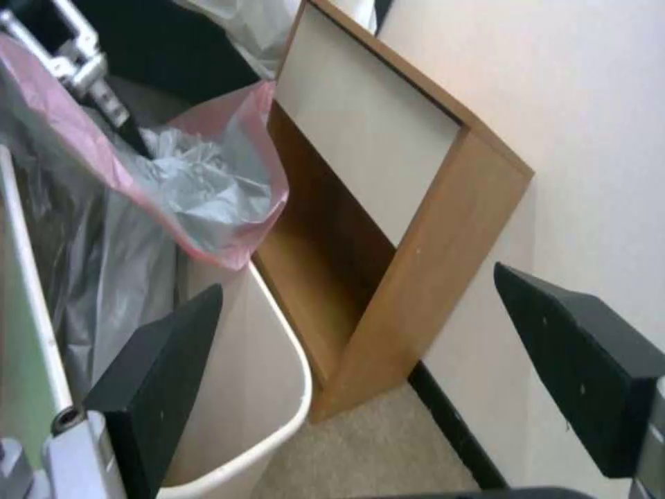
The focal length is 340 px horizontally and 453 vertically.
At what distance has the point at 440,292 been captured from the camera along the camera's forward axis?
2.093ft

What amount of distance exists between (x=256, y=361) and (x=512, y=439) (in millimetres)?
591

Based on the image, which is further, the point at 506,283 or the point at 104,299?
the point at 104,299

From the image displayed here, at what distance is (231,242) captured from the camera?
28.1 centimetres

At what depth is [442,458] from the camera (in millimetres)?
689

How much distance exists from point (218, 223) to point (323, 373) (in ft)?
1.205

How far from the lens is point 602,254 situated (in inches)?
22.02

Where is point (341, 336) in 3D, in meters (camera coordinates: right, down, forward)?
(0.019, 0.127, 0.666)

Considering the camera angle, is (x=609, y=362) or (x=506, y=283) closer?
(x=609, y=362)

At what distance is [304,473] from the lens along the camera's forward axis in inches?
20.90

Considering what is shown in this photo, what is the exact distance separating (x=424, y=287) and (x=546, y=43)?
42.3 centimetres

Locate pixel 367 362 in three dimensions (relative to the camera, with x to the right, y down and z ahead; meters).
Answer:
(0.062, 0.147, 0.594)

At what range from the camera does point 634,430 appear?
0.072 m

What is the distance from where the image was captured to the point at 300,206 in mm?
872

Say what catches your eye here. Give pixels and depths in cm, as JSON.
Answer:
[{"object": "table", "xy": [444, 229], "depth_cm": 51.0}, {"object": "bag", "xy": [201, 187], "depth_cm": 29.3}, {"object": "can", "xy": [278, 388], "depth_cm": 25.6}]

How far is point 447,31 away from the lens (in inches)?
30.07

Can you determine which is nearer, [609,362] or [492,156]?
[609,362]

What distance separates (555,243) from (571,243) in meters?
0.026
